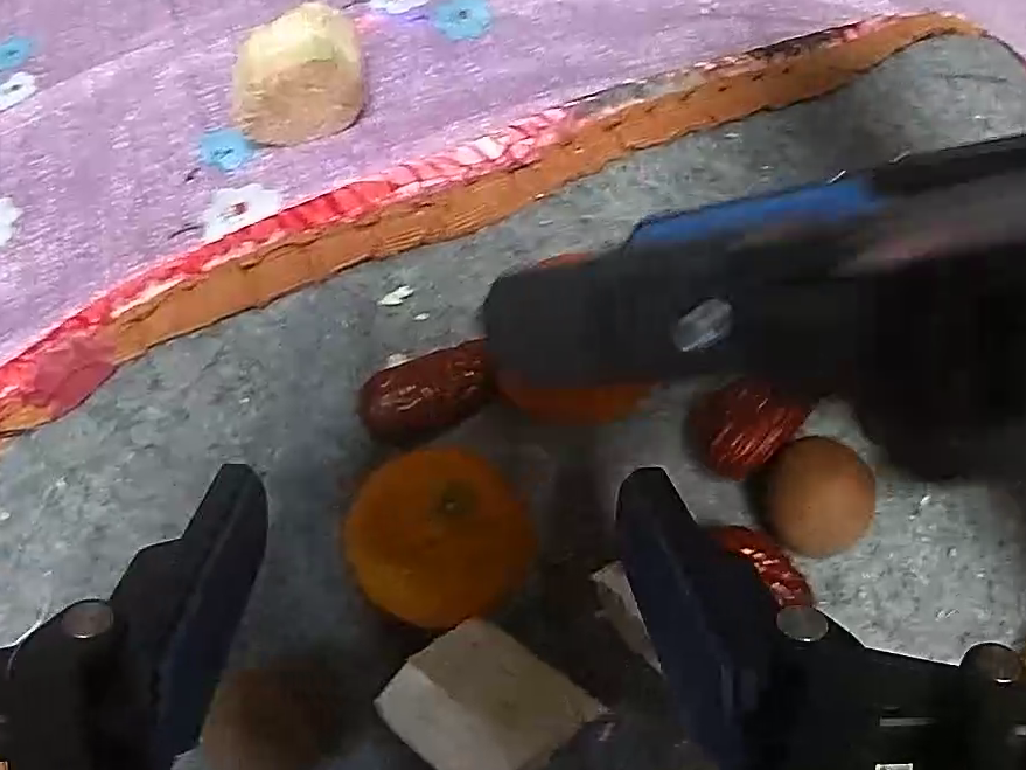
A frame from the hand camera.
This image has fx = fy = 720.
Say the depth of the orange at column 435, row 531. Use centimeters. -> 11.9 cm
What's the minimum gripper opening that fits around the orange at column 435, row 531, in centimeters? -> 3.2 cm
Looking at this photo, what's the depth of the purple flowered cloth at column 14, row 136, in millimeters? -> 229 mm
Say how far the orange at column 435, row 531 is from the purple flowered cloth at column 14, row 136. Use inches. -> 8.5 in
